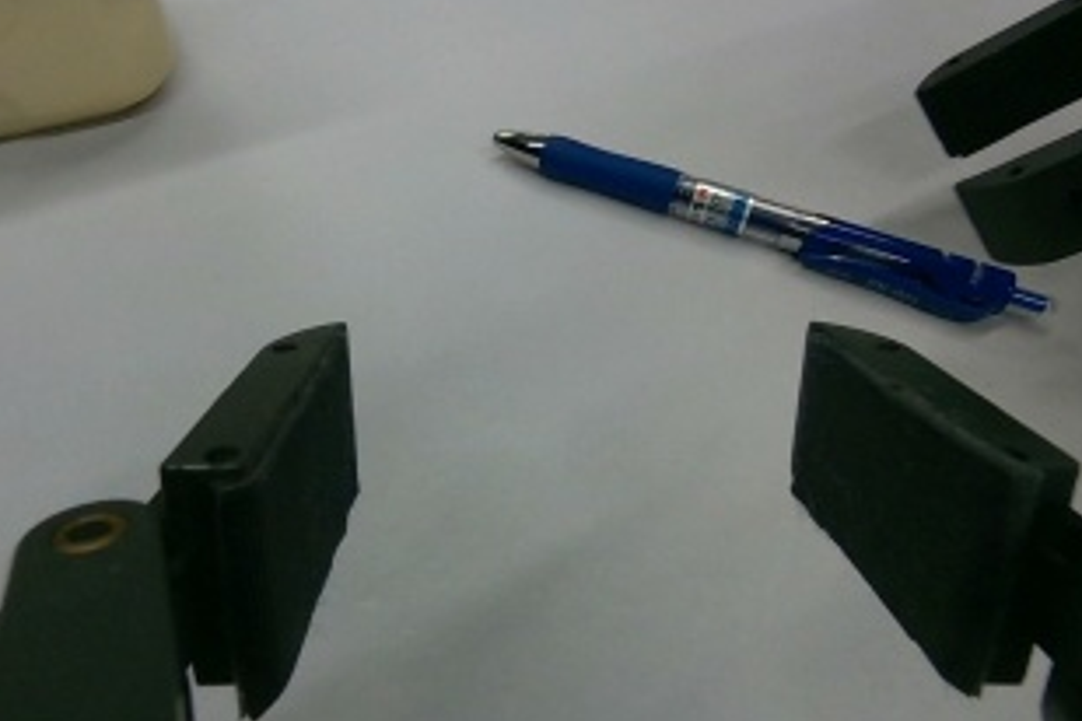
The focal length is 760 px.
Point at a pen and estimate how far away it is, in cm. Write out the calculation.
Location: (754, 222)
Edges: (504, 154), (1041, 312)
Size in pixels = √((1041 − 504)² + (312 − 154)²) = 560 px
Real size ≈ 14.9 cm
Depth = focal length × real size ÷ size in pixels = 760 × 14.9 ÷ 560 = 20.2 cm
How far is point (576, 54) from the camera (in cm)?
27.1
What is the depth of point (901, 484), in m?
0.080
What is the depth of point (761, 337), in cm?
18.9
